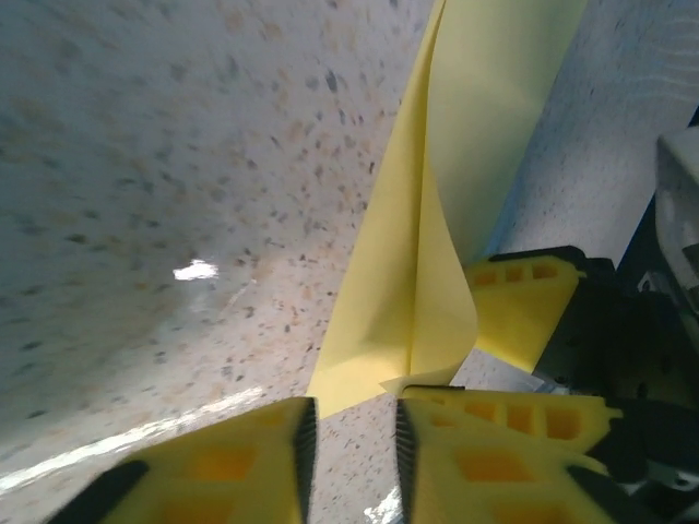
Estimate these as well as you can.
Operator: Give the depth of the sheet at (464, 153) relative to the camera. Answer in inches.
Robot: Roughly 6.2 in
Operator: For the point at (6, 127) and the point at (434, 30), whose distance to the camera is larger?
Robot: The point at (434, 30)
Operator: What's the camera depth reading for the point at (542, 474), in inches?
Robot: Roughly 2.4 in
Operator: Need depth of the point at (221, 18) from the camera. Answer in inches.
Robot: Roughly 3.0 in
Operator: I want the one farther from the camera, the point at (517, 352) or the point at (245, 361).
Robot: The point at (517, 352)
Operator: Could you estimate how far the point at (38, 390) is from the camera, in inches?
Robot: Roughly 3.1 in
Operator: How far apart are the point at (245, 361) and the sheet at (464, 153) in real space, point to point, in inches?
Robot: Roughly 4.2 in
